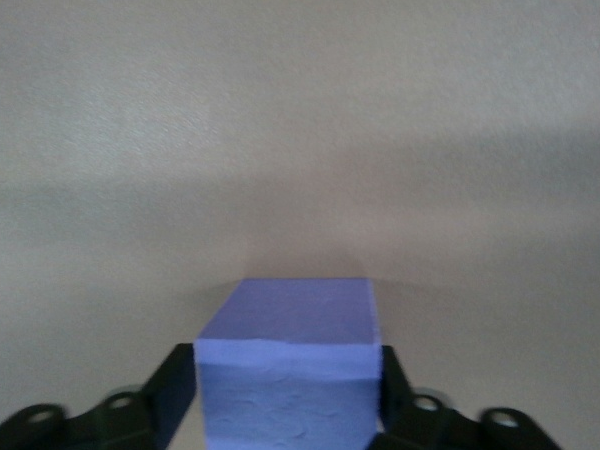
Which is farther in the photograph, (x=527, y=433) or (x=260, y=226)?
(x=260, y=226)

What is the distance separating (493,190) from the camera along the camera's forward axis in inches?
6.47

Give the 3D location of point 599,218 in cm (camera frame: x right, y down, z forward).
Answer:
(12.8, -0.3, 16.2)

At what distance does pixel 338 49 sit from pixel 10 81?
0.15 metres

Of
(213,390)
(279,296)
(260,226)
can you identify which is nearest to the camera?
(213,390)

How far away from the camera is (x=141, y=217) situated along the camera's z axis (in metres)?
0.18

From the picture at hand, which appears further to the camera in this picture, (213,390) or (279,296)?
(279,296)

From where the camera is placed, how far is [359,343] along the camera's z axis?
0.12m

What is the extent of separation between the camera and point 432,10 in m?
0.15

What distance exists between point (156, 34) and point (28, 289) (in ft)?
0.46

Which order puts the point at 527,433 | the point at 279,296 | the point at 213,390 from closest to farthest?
the point at 527,433 < the point at 213,390 < the point at 279,296

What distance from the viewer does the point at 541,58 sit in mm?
152

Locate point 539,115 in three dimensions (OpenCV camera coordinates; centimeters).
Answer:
(9.9, -4.5, 15.7)

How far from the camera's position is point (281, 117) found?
16.8cm

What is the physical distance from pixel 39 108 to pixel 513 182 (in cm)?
21.4

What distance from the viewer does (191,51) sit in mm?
166

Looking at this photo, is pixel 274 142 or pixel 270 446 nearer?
pixel 270 446

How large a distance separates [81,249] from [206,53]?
11.1cm

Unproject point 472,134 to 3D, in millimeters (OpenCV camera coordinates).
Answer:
(72, -38, 161)

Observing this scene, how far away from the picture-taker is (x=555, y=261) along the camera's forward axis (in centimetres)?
16.7

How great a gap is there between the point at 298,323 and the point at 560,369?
135 mm

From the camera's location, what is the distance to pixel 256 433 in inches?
4.88

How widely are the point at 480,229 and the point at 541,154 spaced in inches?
1.55
